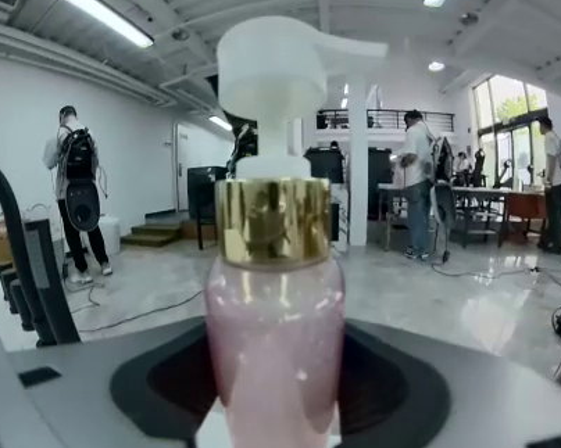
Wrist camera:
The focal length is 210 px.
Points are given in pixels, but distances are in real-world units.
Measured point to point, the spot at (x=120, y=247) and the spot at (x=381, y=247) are 3.65m apart.
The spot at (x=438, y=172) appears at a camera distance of 1.82m.
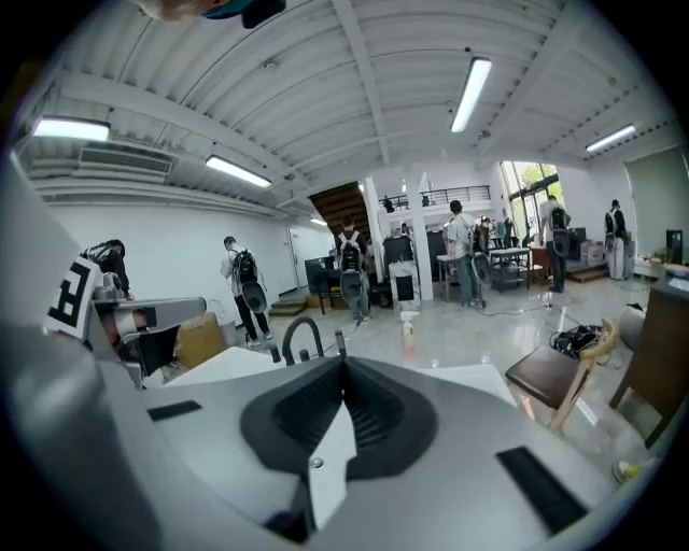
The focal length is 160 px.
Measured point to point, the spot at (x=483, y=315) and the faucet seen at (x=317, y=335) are 2.41m apart.
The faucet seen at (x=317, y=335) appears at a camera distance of 0.61m.
